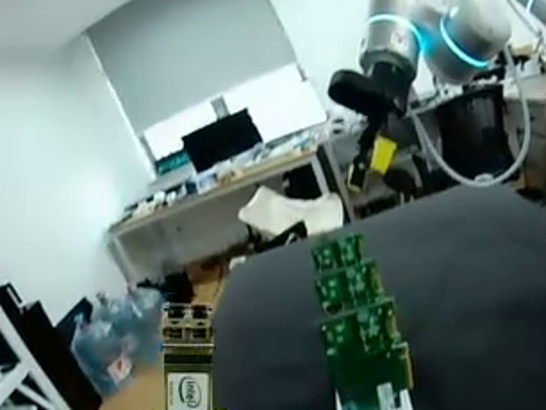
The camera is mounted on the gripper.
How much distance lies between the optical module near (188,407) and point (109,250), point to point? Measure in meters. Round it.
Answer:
3.1 m.
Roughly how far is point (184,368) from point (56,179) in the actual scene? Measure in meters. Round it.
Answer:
2.9 m.
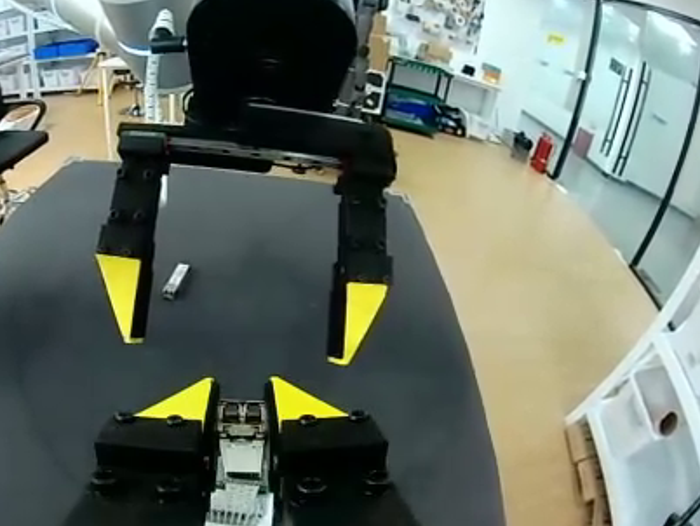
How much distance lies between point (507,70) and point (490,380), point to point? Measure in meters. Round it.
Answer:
3.7 m.
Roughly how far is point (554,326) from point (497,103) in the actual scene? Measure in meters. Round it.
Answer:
3.1 m.
